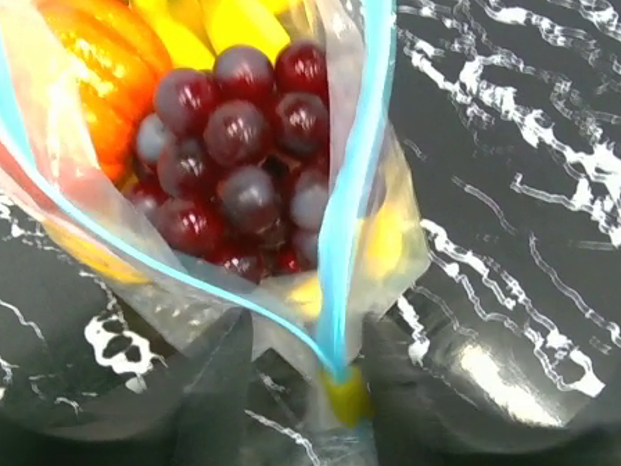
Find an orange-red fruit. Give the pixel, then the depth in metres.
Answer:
(106, 54), 0.181 metres

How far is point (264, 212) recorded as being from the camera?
0.158m

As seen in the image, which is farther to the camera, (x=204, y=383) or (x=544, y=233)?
(x=544, y=233)

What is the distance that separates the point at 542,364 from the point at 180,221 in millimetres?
226

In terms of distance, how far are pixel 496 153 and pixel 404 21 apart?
14.0 cm

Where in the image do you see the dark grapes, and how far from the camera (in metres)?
(236, 151), 0.157 metres

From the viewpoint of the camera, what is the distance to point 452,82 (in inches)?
15.75

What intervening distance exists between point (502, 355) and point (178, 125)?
0.219m

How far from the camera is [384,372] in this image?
0.345 ft

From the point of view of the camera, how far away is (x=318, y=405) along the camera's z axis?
0.275 m

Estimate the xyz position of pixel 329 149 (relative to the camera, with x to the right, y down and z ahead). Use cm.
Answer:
(0.6, -2.5, 16.6)

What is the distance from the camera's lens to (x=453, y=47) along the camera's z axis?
1.376ft

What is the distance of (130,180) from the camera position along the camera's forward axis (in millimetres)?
188

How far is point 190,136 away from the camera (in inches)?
6.49

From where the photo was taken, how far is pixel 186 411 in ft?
0.277

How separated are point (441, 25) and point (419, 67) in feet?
0.173

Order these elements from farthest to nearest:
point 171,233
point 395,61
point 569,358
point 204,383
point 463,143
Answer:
point 395,61, point 463,143, point 569,358, point 171,233, point 204,383

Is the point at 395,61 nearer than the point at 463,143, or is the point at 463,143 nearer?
the point at 463,143

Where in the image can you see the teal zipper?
(356, 131)

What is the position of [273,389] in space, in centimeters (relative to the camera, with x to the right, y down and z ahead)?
(-1.9, 8.1, 27.8)
